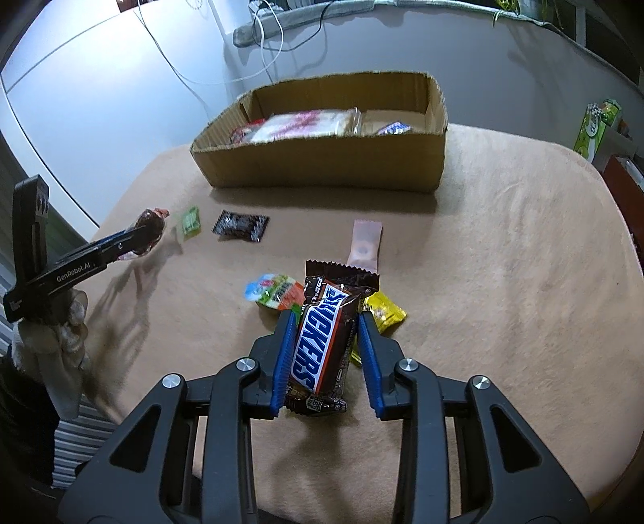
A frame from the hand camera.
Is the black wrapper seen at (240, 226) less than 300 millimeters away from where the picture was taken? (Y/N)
Y.
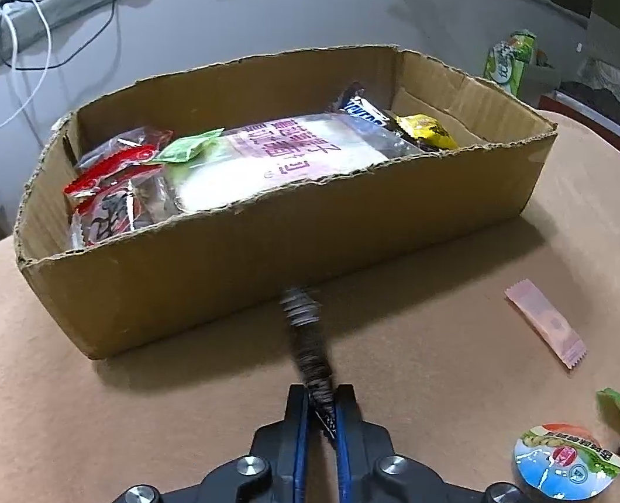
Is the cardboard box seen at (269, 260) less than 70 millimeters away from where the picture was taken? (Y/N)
N.
